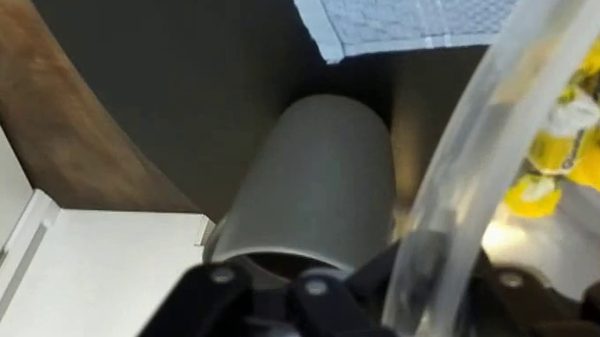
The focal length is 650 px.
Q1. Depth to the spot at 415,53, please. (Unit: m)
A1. about 0.32 metres

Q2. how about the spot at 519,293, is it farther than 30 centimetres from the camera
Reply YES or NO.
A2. NO

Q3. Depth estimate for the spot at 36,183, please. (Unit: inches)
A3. about 82 inches

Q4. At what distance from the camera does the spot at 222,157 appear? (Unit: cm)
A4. about 43 centimetres

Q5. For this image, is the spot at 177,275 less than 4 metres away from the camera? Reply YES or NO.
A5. YES

